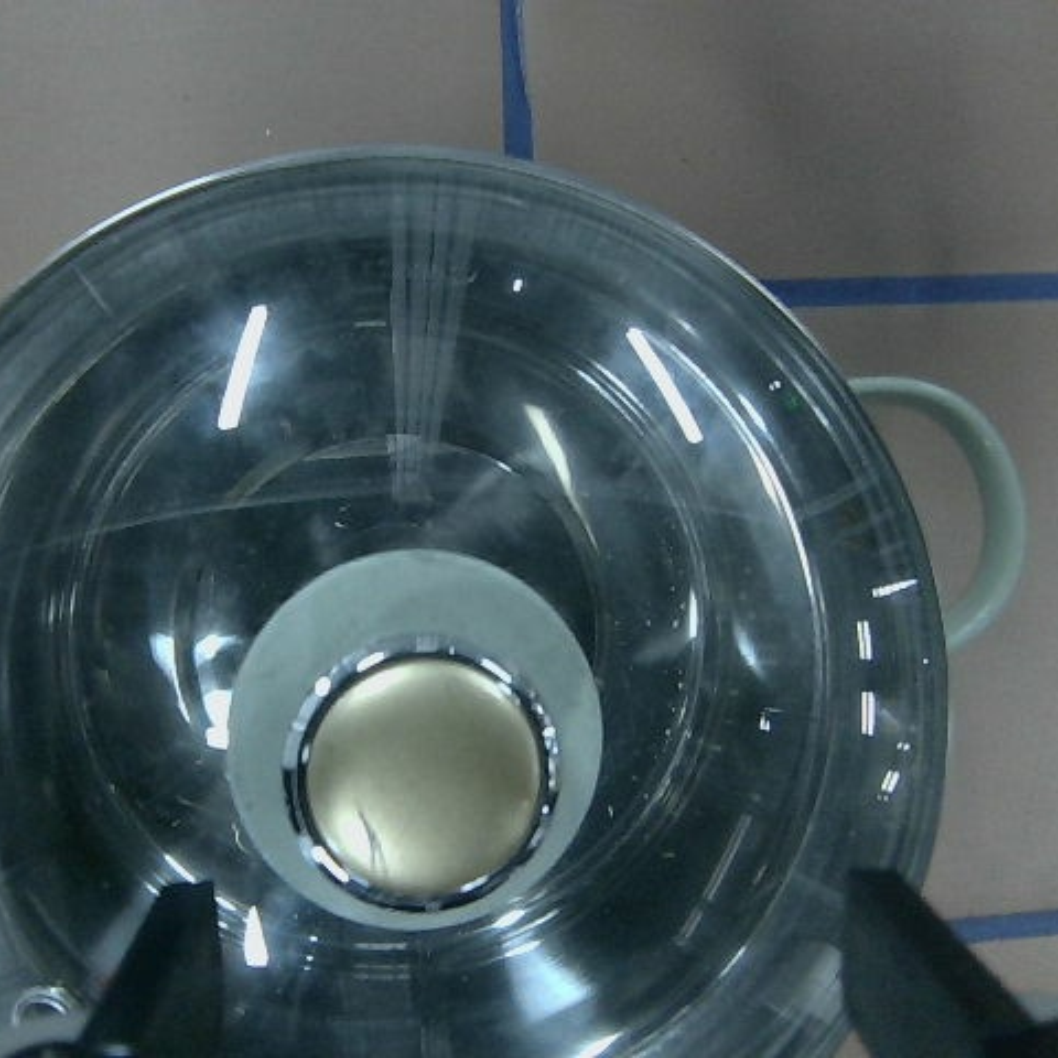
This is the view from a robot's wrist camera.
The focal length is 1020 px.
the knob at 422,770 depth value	16.0 centimeters
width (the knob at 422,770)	3.8 centimeters
